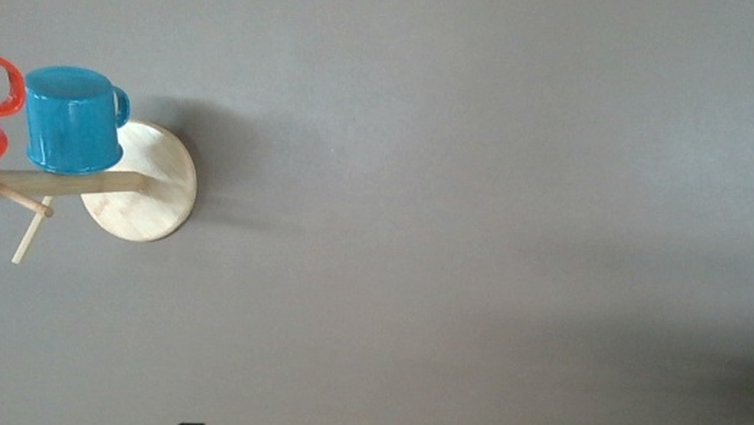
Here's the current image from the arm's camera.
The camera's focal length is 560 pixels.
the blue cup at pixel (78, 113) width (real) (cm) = 8.5
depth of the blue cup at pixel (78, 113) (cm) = 45.3
